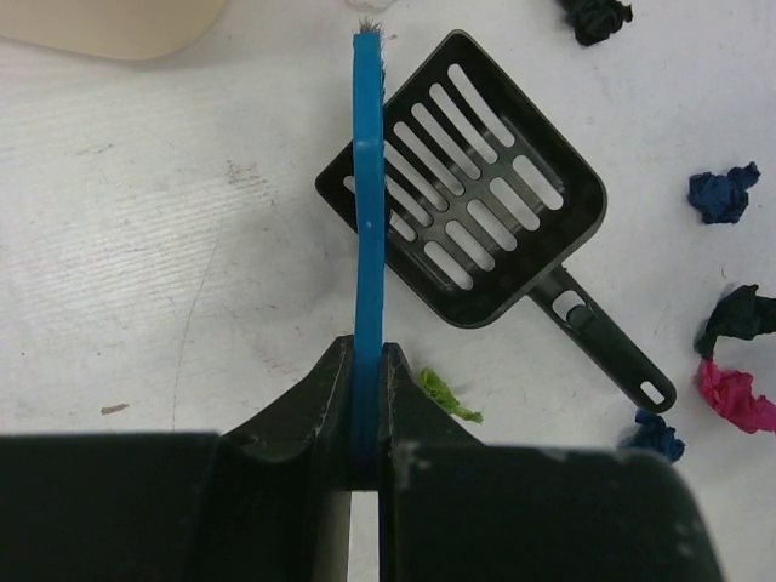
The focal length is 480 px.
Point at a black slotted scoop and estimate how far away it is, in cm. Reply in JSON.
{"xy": [494, 199], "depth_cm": 26.8}
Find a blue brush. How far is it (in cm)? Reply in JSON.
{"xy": [367, 61], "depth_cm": 13.5}
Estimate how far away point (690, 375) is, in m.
0.32
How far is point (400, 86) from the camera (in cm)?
25.0
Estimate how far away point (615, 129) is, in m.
0.29
